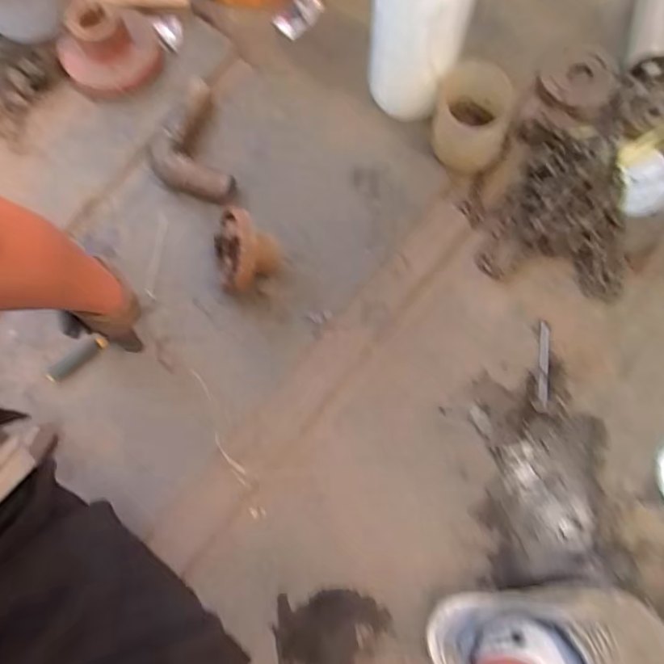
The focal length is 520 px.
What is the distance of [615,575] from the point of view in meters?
0.726

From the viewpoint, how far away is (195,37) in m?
0.938

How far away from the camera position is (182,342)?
31.70 inches

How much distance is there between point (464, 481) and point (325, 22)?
838 mm

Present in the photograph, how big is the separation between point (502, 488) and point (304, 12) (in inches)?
34.86

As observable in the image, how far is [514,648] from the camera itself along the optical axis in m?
0.557

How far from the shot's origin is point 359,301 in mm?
816

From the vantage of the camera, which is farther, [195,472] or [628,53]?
[628,53]

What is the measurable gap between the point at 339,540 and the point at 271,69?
80.3 cm

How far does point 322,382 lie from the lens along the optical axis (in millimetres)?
786

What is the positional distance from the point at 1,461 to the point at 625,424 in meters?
0.773

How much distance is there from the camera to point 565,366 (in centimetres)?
79.2

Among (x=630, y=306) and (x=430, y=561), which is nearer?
(x=430, y=561)

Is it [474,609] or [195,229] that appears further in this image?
[195,229]

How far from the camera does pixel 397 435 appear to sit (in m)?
0.763

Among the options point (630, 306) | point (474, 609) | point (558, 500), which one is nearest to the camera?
point (474, 609)

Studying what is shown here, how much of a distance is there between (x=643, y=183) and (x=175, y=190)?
2.532 feet

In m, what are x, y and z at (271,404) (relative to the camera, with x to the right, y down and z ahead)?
(-0.089, 0.107, 0.773)

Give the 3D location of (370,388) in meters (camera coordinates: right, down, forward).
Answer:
(0.058, 0.085, 0.784)

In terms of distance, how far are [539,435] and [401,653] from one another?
354mm

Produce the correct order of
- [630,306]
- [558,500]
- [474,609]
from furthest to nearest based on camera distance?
[630,306]
[558,500]
[474,609]

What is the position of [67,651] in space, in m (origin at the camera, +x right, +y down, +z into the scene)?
(-0.142, 0.171, 0.279)

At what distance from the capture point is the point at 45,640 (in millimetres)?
280
